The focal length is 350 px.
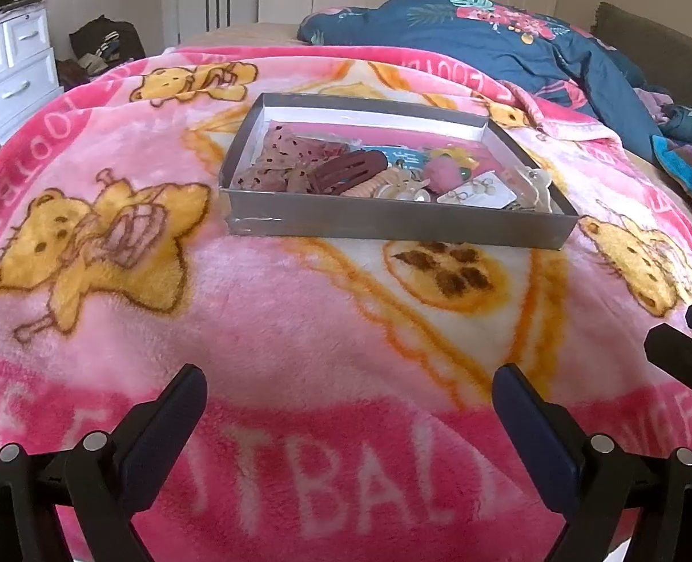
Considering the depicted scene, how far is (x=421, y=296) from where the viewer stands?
8.82 inches

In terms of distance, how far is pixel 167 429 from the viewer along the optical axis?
78 millimetres

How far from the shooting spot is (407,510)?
13.3cm

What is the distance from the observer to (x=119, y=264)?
0.674ft

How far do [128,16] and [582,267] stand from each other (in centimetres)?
306.5

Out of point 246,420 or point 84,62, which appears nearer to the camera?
point 246,420

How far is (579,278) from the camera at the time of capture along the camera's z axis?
10.12 inches

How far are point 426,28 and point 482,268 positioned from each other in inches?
23.85

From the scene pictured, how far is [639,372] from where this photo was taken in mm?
188

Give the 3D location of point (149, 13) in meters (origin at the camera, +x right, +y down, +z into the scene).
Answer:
(-1.678, -2.248, 1.978)

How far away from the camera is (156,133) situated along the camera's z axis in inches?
13.92

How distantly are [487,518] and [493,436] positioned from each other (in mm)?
45

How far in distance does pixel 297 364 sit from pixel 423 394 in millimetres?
67

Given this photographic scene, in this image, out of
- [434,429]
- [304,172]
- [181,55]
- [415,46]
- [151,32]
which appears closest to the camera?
[434,429]

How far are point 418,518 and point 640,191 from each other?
22.00 inches

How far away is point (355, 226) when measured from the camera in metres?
0.254

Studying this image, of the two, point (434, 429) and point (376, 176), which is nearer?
point (434, 429)

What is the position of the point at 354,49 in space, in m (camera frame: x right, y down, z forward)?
(0.016, -0.455, 0.587)

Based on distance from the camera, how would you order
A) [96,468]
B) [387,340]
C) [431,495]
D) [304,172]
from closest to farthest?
1. [96,468]
2. [431,495]
3. [387,340]
4. [304,172]

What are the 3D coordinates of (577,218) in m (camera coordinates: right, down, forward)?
(0.207, -0.055, 0.262)

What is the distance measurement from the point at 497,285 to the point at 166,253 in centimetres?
23.8

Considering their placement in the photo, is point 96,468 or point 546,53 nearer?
point 96,468

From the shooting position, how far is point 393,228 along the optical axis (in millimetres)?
257
